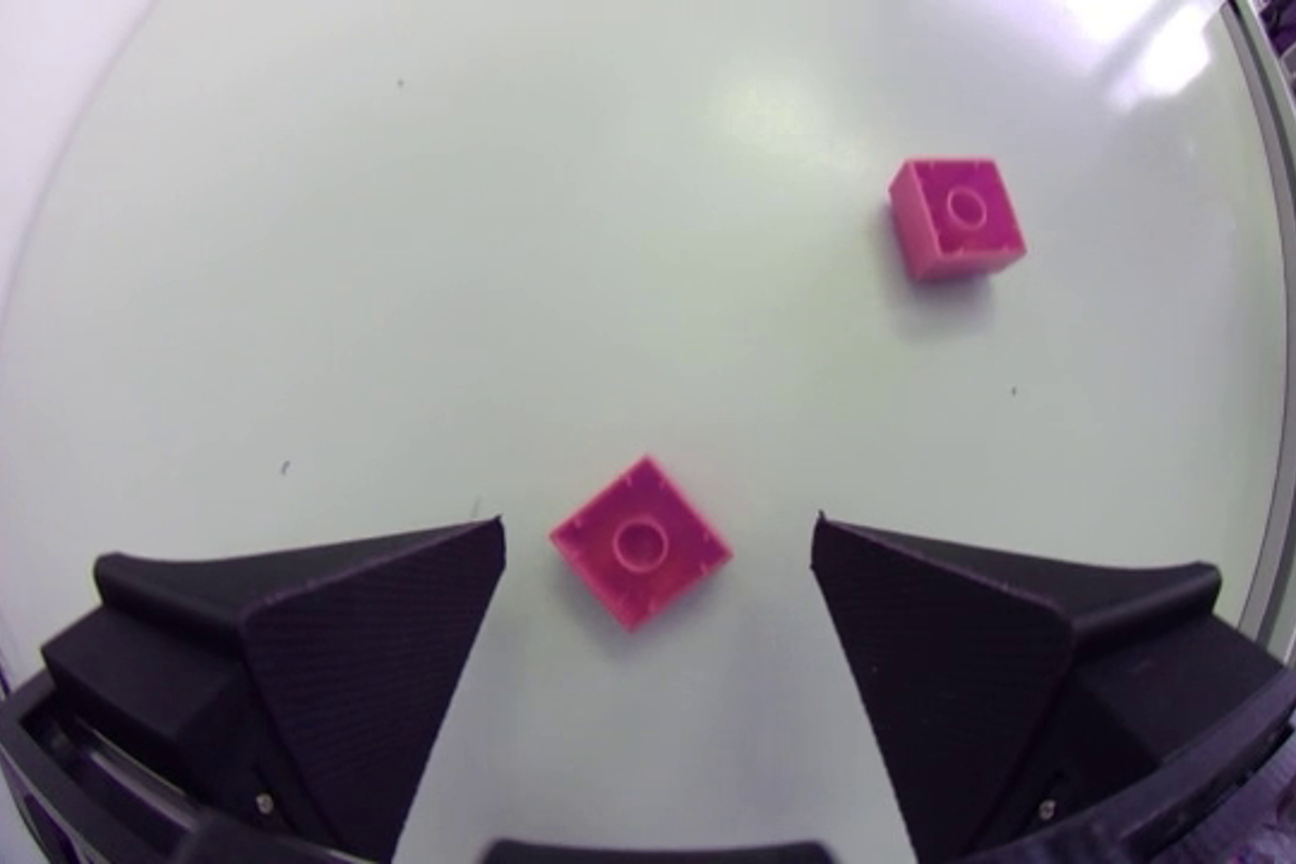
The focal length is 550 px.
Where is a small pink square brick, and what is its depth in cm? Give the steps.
Pixel: (639, 543)
Edge pixels: (590, 586), (688, 505)
Size in pixels = sqrt((688 - 590)^2 + (586 - 505)^2) = 127 px
True size ≈ 3.0 cm
Distance from the camera = focal length * true size / size in pixels = 550 * 3.0 / 127 = 13.0 cm
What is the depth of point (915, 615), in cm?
7.3
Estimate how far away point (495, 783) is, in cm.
13.7
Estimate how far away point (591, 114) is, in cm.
16.5
